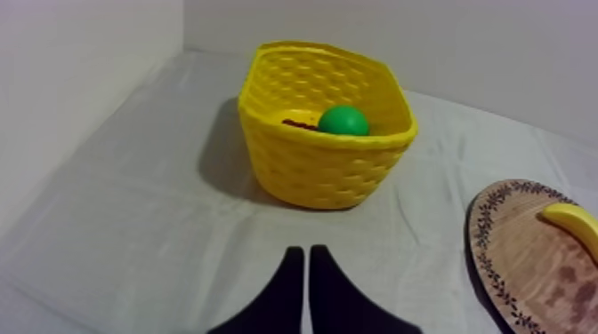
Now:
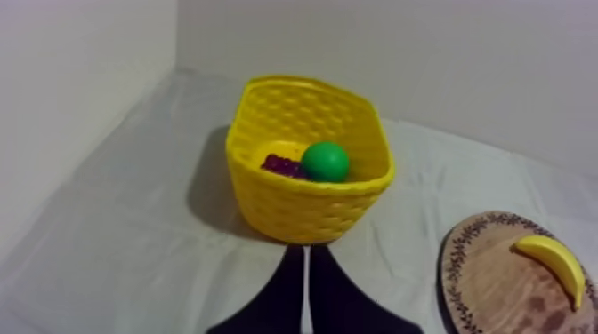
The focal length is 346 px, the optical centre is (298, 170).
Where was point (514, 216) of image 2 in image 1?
[538, 185]
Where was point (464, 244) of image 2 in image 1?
[491, 211]
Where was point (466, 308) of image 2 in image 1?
[498, 276]
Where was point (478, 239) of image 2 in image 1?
[503, 206]
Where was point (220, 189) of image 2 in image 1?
[232, 157]
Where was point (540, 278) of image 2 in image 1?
[569, 247]
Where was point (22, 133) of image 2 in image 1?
[25, 102]
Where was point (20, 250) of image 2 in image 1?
[20, 224]
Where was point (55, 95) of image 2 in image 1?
[60, 65]
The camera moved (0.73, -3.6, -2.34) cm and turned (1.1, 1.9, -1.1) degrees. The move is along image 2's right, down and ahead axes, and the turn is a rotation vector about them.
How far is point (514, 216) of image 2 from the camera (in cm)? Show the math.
Match in image 1: (538, 185)
Lens distortion: too large to triangulate
Estimated depth ~ 48.0 cm
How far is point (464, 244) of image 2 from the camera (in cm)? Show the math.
Match in image 1: (491, 211)
Lens distortion: too large to triangulate
Estimated depth ~ 42.1 cm
